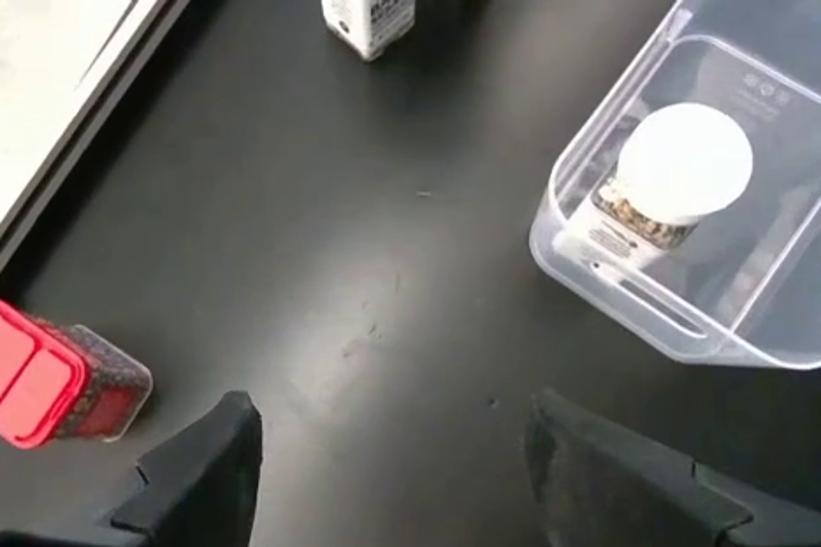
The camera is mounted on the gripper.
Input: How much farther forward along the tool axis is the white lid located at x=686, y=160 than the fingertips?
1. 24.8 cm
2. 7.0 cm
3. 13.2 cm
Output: 3
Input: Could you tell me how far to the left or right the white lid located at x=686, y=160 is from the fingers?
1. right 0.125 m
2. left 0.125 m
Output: 1
